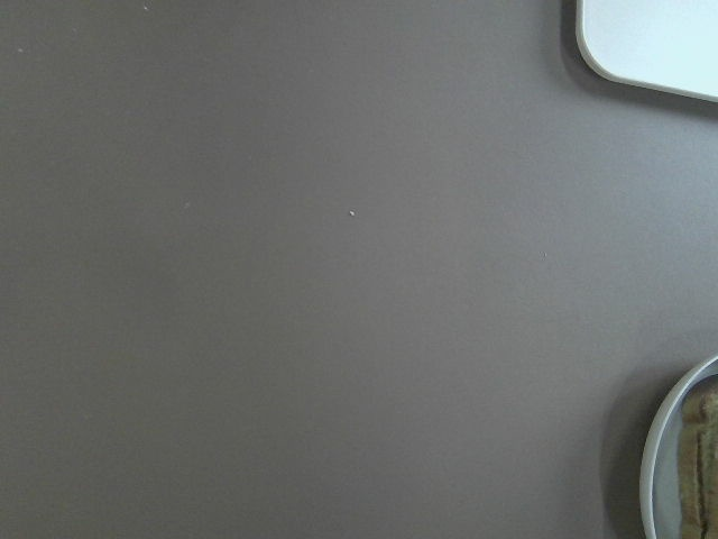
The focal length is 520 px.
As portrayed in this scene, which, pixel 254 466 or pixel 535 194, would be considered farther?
pixel 535 194

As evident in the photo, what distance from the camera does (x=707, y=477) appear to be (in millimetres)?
348

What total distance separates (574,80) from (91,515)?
425 mm

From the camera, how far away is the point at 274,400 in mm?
314

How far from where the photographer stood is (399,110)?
1.148 feet

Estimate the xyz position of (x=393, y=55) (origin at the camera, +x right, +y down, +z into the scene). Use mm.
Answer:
(23, -146, 352)

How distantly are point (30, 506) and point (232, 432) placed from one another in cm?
11.1

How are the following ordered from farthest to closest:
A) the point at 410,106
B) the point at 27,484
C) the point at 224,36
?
1. the point at 410,106
2. the point at 224,36
3. the point at 27,484

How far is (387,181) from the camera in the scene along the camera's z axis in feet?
1.126

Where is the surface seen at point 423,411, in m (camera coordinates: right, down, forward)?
(0.041, 0.090, 0.337)

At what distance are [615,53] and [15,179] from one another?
1.373 ft

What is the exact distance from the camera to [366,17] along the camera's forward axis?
35.0 centimetres

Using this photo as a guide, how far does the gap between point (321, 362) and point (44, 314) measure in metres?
0.159

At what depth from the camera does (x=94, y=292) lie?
0.297m

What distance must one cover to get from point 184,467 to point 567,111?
351mm

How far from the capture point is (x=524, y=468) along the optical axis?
1.150 ft

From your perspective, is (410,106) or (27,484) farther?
(410,106)

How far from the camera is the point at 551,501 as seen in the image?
0.353 m

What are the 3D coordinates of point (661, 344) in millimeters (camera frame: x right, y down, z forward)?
(223, 53, 385)

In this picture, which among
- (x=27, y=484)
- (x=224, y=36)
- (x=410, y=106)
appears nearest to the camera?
(x=27, y=484)

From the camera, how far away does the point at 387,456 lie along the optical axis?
0.328 m

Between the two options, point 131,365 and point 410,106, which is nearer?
point 131,365

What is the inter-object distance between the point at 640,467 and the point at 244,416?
281 mm
